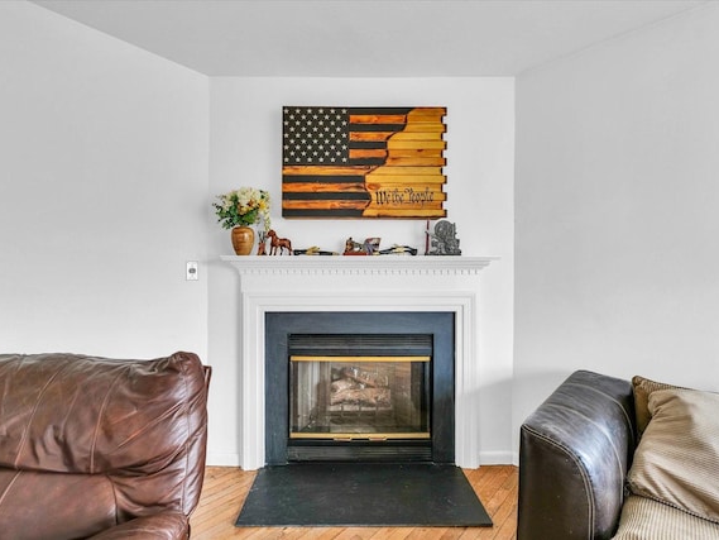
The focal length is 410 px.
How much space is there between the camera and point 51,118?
6.53 feet

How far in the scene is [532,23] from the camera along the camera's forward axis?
82.2 inches

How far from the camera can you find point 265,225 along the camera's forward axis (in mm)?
2491

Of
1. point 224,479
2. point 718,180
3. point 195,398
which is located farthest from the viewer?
point 224,479

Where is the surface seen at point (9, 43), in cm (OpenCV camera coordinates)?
(-162, -105, 184)

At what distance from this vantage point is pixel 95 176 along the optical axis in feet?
7.04

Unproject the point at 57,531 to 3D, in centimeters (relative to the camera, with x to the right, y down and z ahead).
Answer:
(-79, 68, 104)

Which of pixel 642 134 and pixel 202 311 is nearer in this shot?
pixel 642 134

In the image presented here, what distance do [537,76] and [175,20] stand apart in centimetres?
209

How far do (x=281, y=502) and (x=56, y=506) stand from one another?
128 cm

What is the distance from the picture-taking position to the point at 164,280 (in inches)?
94.5

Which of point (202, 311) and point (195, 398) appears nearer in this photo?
point (195, 398)

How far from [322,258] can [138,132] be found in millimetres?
1281

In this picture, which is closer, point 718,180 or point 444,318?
point 718,180

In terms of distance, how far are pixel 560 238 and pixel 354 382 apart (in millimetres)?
1559

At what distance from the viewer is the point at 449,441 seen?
8.45ft

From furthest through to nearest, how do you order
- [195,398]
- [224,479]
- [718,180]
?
[224,479], [718,180], [195,398]

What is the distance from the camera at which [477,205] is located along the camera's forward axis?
8.64 ft

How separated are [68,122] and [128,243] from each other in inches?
26.5

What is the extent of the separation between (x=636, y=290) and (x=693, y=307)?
0.79 ft

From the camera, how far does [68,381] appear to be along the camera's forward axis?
120 centimetres

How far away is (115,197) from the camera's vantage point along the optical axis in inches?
87.3

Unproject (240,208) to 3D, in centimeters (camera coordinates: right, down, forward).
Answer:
(-70, -36, 236)
